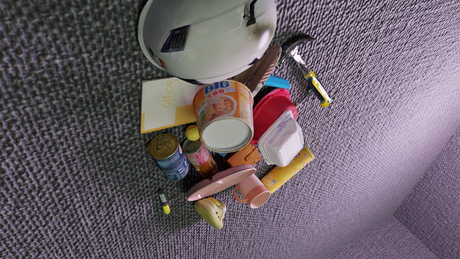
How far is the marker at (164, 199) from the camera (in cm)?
99.5
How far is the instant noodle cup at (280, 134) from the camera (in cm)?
94.6
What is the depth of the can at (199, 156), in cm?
92.1
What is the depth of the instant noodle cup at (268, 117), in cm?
96.9
